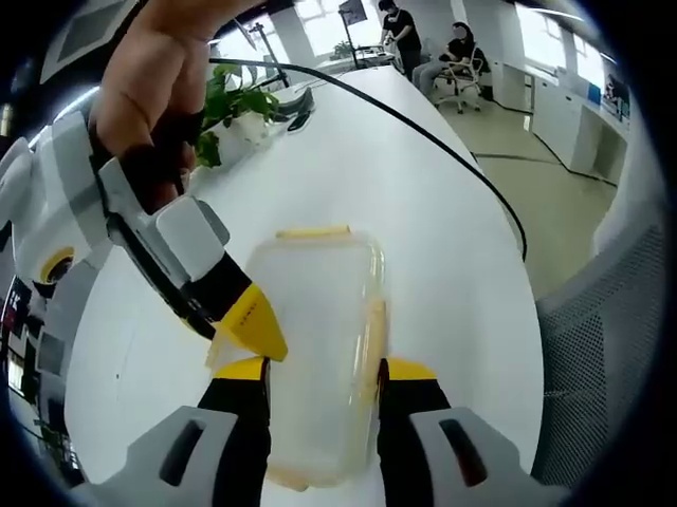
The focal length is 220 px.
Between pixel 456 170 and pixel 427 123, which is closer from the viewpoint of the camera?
pixel 456 170

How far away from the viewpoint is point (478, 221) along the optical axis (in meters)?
0.22

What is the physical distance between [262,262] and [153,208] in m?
0.18

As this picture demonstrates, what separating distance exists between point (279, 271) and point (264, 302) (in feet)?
0.53

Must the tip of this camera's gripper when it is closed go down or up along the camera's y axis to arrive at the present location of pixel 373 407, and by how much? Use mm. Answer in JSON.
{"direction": "down", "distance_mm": 71}

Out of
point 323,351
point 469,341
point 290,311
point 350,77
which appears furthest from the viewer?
point 350,77

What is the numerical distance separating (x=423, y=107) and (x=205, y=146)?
56.6 cm

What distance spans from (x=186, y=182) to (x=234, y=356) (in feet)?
0.59

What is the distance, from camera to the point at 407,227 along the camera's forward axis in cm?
24.7

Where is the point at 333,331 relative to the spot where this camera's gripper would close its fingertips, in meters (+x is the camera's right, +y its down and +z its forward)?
(0.002, 0.019, 0.075)

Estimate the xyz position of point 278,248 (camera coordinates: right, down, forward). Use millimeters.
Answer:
(-72, -9, 284)

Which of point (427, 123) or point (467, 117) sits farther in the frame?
point (467, 117)

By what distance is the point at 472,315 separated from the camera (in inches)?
6.63

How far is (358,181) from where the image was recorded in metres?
0.33

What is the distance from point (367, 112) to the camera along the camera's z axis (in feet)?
1.67

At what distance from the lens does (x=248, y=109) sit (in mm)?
433

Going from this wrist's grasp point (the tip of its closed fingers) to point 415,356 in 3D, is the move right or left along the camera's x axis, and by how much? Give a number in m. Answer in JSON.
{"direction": "right", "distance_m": 0.070}

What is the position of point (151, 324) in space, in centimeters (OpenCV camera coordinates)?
(-31.3, 11.8, 27.5)

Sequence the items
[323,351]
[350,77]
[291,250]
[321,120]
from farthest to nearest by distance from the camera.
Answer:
[350,77] → [321,120] → [291,250] → [323,351]

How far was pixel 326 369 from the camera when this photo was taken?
17.9 cm

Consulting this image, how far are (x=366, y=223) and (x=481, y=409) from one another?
0.772 feet

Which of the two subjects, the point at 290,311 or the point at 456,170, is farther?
the point at 456,170

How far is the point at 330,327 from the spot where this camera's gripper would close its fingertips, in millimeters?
80

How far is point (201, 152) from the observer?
0.44 metres

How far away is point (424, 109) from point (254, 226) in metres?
0.50

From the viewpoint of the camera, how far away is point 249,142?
512 mm

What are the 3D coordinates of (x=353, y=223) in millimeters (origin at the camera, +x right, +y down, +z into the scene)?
(24, -40, 274)
